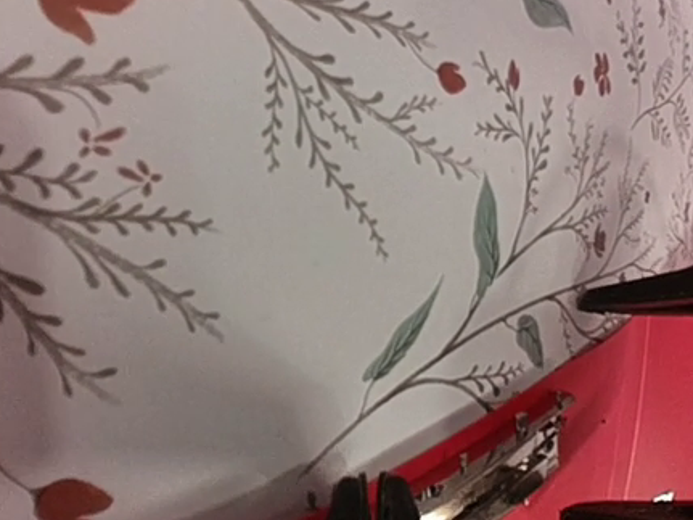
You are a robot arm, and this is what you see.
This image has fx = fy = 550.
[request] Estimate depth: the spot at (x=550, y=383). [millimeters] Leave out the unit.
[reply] 161
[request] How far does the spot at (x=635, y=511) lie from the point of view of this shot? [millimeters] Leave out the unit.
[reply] 141
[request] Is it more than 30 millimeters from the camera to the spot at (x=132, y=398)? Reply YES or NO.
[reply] YES
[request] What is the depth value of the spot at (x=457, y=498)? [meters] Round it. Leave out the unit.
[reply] 0.13
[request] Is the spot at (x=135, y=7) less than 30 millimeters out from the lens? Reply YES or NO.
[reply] NO
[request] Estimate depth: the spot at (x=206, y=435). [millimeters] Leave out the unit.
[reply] 84
